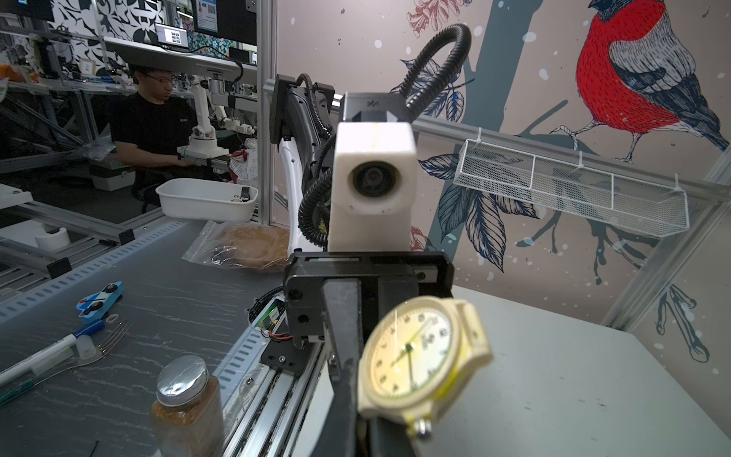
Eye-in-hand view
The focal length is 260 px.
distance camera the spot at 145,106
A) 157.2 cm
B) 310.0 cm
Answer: A
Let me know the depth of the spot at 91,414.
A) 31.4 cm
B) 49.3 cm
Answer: A
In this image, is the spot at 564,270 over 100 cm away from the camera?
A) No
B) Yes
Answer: A
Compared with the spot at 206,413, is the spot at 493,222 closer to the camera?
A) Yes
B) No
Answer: B
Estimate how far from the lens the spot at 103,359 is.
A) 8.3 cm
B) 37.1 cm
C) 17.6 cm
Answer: B
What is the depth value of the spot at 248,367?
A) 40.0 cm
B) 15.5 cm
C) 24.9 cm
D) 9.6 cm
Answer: A
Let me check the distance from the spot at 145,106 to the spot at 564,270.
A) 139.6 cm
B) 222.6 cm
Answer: B
